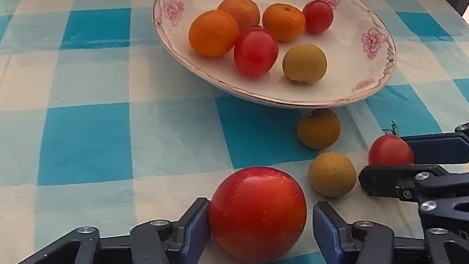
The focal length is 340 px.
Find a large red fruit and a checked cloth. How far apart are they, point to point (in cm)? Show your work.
Large red fruit: at (258, 213), depth ≈ 12.9 cm
Checked cloth: at (85, 141), depth ≈ 17.7 cm
Offset across the image ≈ 10.5 cm
Depth offset = 17.7 − 12.9 = 4.8 cm
Straight-line distance = √(offset across the image² + depth offset²) = √(10.5² + 4.8²) = 11.5 cm
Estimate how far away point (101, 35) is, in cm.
23.7
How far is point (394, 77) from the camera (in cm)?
27.6
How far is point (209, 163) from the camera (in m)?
0.189
